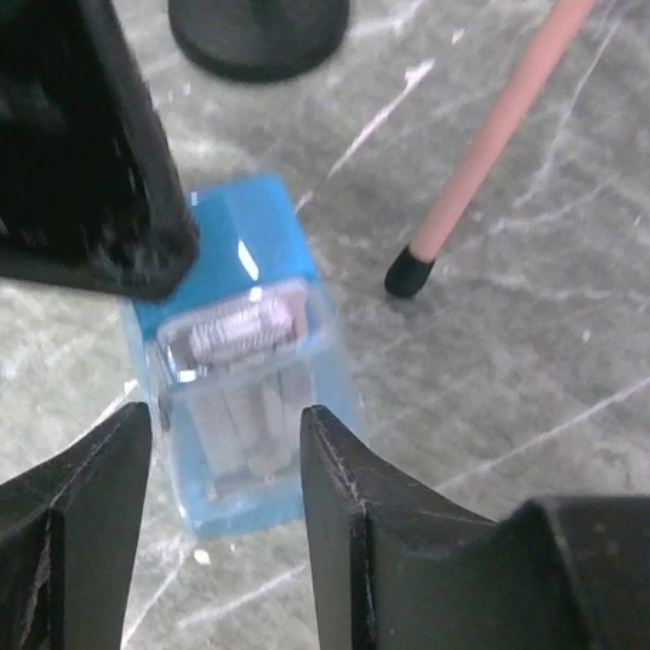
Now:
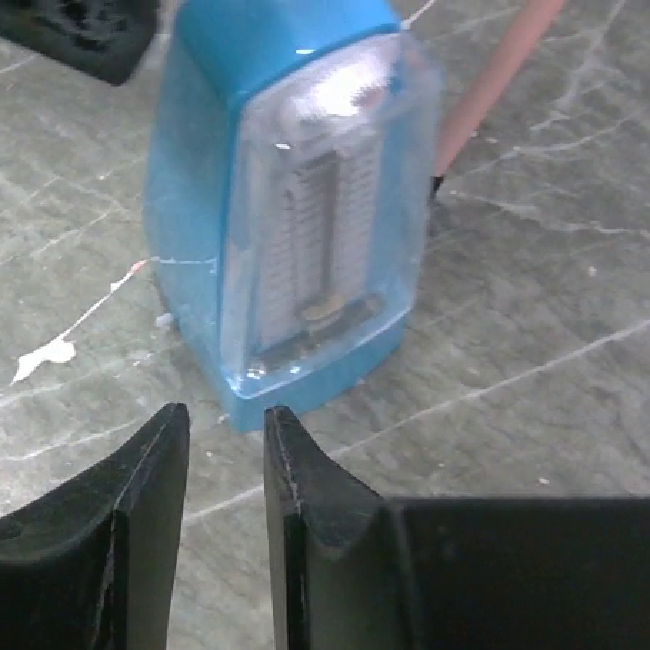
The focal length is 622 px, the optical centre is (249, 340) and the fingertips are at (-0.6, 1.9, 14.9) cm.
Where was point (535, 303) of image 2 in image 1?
[534, 371]
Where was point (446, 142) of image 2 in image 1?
[437, 224]
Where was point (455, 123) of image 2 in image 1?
[443, 207]
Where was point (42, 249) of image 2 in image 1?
[56, 355]
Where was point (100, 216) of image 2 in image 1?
[110, 320]
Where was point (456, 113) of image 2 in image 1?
[443, 198]
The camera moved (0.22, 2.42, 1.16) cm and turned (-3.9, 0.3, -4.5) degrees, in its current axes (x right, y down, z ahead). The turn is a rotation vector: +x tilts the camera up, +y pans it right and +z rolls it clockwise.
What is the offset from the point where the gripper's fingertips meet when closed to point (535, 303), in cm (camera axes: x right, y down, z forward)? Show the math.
Same point in image 1: (534, 371)
Lens distortion: small
Corrected for the turn = (534, 371) rotated by (3.9, -0.3, 4.5) degrees = (528, 351)
Shift in y = 351 − 303 = 48 px
Pixels from centre = 351 − 340 = 11 px
Depth = (focal length × move down − pixels from centre × move ahead) ÷ shift = (622 × 2.42 − 11 × 1.16) ÷ 48 = (1505.24 − 12.76) ÷ 48 = 1492.48 ÷ 48 = 31.1 cm
Right of the camera = (x − centre x) × depth ÷ focal length = (535 − 249) × 31.1 ÷ 622 = 14.3 cm
Down from the camera = (y − centre y) × depth ÷ focal length = (303 − 340) × 31.1 ÷ 622 = -1.9 cm
Offset = (right, down, depth) − fingertips = (14.3, -1.9, 31.1) − (-0.6, 1.9, 14.9) = (14.9, -3.8, 16.2) cm
Would closing now pinch that exact spot? no
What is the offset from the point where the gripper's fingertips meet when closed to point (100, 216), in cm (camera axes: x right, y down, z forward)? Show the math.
Same point in image 1: (110, 320)
Lens distortion: small
Corrected for the turn = (110, 320) rotated by (3.9, -0.3, 4.5) degrees = (110, 266)
Shift in y = 266 − 216 = 50 px
Pixels from centre = 266 − 340 = -74 px
Depth = (focal length × move down − pixels from centre × move ahead) ÷ shift = (622 × 2.42 − (-74) × 1.16) ÷ 50 = (1505.24 − (-85.84)) ÷ 50 = 1591.08 ÷ 50 = 31.8 cm
Right of the camera = (x − centre x) × depth ÷ focal length = (100 − 249) × 31.8 ÷ 622 = -7.6 cm
Down from the camera = (y − centre y) × depth ÷ focal length = (216 − 340) × 31.8 ÷ 622 = -6.3 cm
Offset = (right, down, depth) − fingertips = (-7.6, -6.3, 31.8) − (-0.6, 1.9, 14.9) = (-7.0, -8.2, 16.9) cm
Would closing now pinch that exact spot? no
